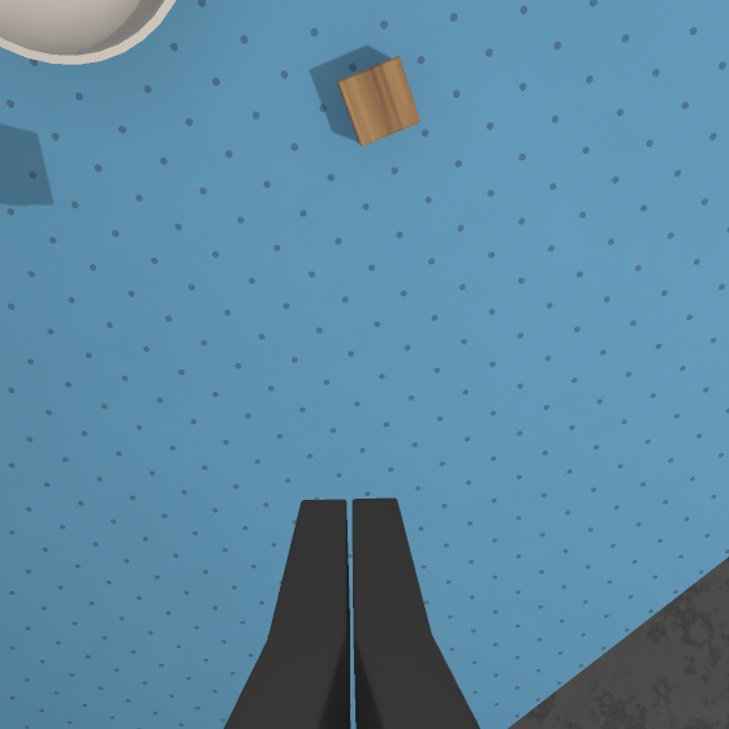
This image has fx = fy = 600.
In the approach direction, what's the distance between the fingertips and the block?
A: 0.193 metres B: 0.419 metres C: 0.911 metres
A
In the approach direction, what's the distance between the fingertips and the spot at pixel (x=177, y=719)?
A: 0.296 metres B: 0.205 metres
B
In the approach direction, what's the distance between the fingertips and the spot at pixel (x=635, y=20)?
A: 1.029 metres B: 0.222 metres C: 0.477 metres
B
